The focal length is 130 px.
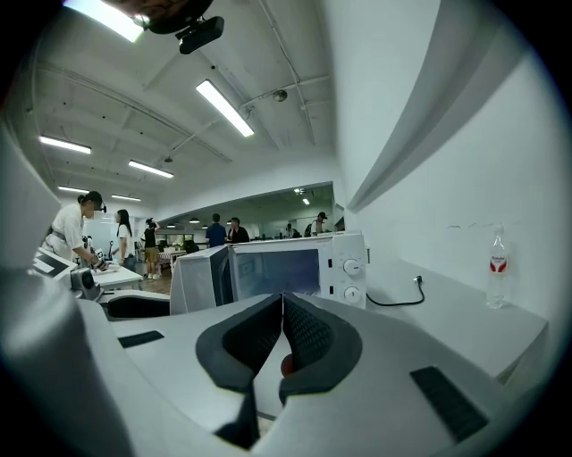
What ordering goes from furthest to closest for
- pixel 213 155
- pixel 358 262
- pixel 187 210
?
1. pixel 187 210
2. pixel 213 155
3. pixel 358 262

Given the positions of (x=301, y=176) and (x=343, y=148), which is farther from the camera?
(x=301, y=176)

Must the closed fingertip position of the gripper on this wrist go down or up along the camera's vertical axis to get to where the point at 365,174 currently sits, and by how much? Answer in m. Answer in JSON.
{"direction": "up", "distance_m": 0.519}

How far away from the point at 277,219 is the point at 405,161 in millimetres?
4303

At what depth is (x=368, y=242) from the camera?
1.741m

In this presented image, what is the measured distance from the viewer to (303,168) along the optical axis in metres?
2.819

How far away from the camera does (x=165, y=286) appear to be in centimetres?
219.0

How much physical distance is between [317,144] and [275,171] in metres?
1.146

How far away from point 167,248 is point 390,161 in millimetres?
4886

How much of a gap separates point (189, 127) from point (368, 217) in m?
3.565

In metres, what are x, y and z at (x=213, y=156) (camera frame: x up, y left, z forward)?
(1.932, 2.011, 3.191)

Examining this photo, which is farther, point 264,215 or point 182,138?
point 264,215

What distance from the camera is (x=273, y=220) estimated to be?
4.832m

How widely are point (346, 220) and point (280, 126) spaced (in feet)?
7.496

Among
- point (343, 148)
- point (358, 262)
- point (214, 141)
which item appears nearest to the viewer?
point (358, 262)

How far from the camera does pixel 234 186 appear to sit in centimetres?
335.8

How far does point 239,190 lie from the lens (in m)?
3.308

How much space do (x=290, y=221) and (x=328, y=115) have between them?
131.59 inches

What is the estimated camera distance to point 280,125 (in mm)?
2252

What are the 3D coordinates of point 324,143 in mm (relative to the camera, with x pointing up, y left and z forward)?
(1866, -847, 2666)

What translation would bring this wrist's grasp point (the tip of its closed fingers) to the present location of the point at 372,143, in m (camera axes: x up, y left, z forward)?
(0.646, -0.610, 0.664)

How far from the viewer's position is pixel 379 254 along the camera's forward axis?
1.341m

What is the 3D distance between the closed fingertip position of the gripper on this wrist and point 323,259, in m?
0.279

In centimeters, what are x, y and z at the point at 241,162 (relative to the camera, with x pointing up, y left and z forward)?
(170.8, 119.3, 329.7)

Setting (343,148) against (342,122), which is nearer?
(342,122)

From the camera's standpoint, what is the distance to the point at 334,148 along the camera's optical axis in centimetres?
258.1

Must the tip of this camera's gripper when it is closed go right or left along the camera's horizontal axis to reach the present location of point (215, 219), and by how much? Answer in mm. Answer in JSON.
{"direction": "left", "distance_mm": 1423}
